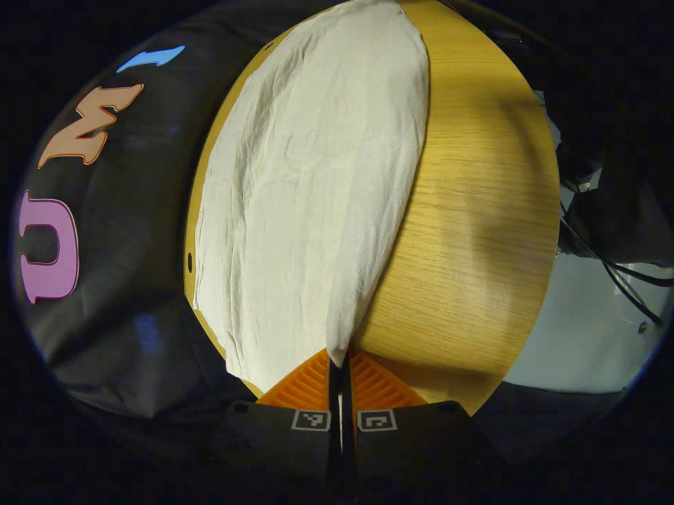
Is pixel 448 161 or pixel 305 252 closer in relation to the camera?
pixel 448 161

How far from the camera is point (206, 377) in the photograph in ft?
1.761

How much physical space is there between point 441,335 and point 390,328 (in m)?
0.030

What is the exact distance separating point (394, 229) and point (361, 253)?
23mm

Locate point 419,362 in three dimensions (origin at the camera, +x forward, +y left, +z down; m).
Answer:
(0.106, -0.046, 0.070)

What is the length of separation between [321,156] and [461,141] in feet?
0.332

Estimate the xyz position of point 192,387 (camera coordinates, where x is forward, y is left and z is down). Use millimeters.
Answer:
(477, 467, 481)

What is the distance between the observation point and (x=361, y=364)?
0.111 m

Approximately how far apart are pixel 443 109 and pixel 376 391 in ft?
0.550

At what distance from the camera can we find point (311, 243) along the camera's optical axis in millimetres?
160

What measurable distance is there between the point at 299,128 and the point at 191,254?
46.6 cm

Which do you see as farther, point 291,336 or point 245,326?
point 245,326

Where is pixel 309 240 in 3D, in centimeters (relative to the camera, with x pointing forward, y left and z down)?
(16.2, 2.0, -1.0)

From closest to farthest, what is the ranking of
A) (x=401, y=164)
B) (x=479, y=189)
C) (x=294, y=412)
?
(x=294, y=412)
(x=479, y=189)
(x=401, y=164)

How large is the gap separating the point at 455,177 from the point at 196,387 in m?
0.838

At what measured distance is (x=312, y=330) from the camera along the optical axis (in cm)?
16.0

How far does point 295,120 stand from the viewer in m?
0.182

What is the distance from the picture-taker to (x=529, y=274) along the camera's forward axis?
7.1 cm

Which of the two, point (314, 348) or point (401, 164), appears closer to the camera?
point (401, 164)

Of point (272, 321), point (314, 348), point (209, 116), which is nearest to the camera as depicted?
point (314, 348)

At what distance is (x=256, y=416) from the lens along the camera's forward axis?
0.189 ft

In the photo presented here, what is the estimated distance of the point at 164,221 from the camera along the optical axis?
1.589ft

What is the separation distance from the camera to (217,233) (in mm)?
292
